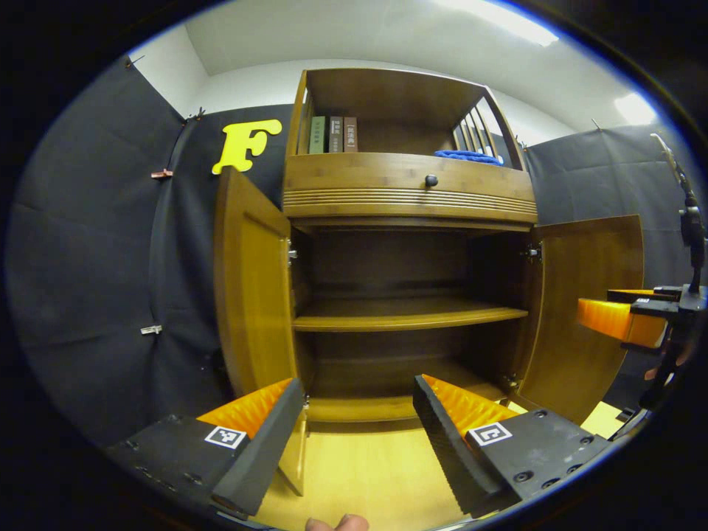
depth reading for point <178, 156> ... 74.2 cm
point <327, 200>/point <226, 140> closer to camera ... point <327, 200>
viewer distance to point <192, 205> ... 78.3 cm
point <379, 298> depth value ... 75.0 cm
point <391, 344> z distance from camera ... 81.5 cm
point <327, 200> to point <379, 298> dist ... 43.6 cm
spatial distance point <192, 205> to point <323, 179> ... 71.0 cm
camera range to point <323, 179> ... 42.6 cm
